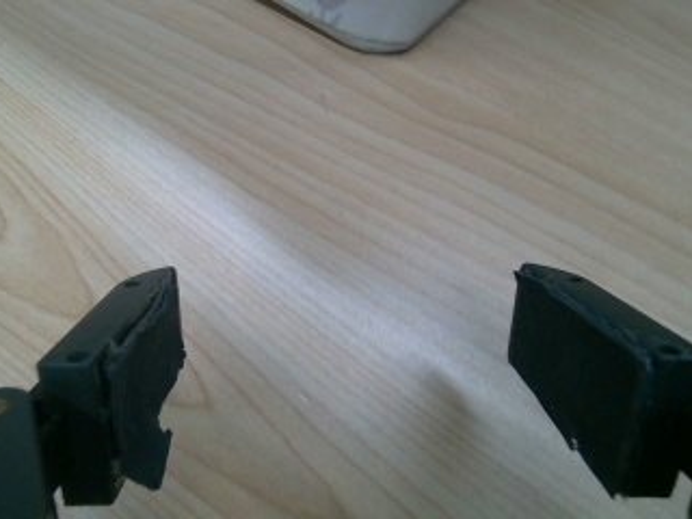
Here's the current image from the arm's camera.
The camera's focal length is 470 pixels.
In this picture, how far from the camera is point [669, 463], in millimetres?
about 70 mm
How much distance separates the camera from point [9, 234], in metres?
about 0.128 m
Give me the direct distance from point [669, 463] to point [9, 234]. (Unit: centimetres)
about 15.8 cm
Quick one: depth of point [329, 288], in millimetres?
about 134 mm
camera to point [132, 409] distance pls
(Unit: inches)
about 2.7 in
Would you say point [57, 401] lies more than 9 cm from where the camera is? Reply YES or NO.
NO
